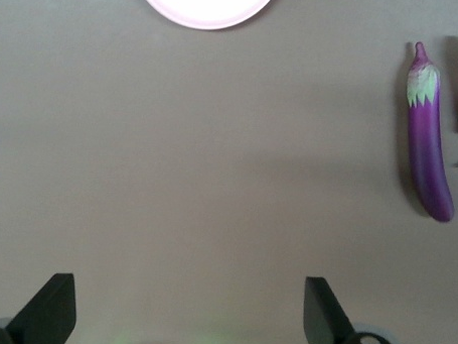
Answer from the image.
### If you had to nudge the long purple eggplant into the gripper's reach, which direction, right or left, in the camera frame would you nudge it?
left

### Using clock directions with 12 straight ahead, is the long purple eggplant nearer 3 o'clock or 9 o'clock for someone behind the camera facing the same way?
3 o'clock

